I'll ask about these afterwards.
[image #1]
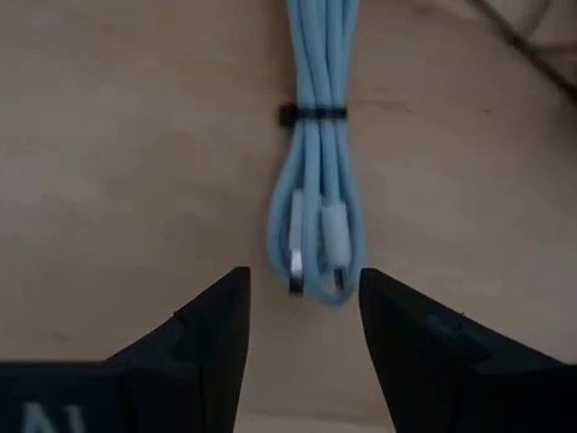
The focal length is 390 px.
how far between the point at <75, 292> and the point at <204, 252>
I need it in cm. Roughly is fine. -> About 4 cm.
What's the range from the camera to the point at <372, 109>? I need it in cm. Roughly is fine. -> About 12 cm.
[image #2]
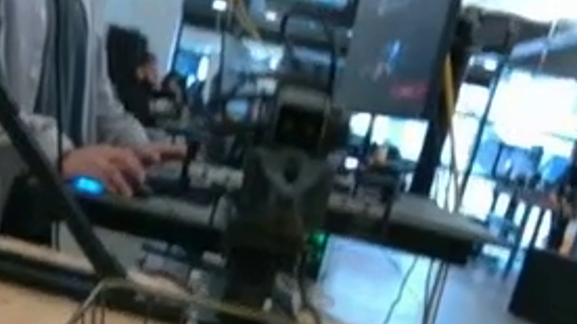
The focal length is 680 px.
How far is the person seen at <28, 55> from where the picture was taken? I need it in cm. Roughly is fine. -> About 119 cm.
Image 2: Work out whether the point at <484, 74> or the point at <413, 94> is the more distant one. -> The point at <484, 74>.
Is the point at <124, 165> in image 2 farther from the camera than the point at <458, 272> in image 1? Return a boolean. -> True
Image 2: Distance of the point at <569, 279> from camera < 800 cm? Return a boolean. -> True
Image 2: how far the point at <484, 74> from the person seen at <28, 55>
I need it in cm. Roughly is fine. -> About 506 cm.
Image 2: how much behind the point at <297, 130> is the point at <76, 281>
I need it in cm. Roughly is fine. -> About 16 cm.
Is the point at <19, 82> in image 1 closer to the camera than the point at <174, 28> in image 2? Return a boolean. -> True
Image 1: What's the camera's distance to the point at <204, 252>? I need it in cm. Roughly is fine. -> About 12 cm.
